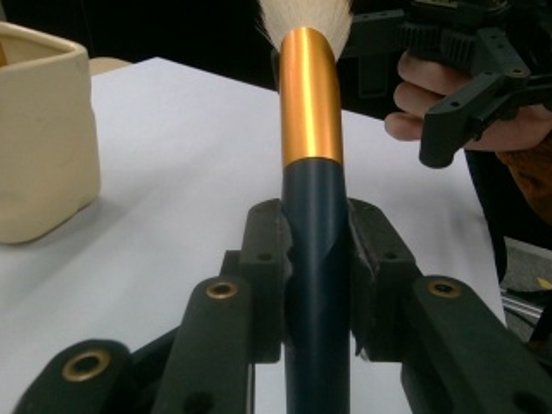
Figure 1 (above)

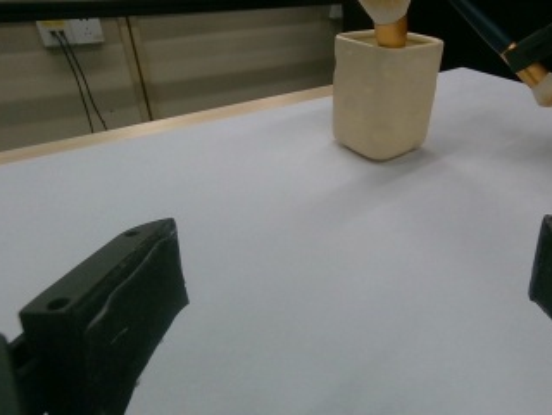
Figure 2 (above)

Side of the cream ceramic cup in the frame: right.
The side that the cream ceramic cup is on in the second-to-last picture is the left.
